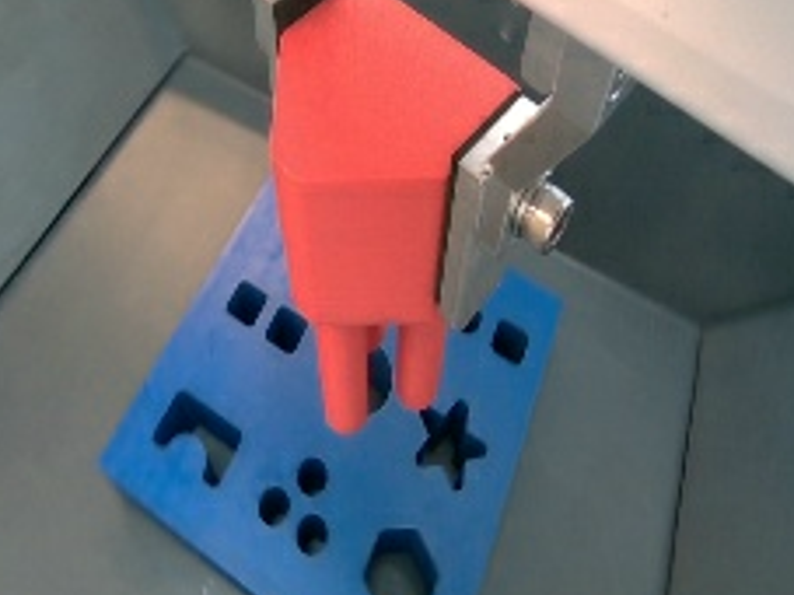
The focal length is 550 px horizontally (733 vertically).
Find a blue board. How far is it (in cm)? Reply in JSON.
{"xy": [376, 547], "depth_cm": 33.3}
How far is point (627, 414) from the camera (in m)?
0.41
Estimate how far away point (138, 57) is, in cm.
51.3
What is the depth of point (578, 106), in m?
0.09
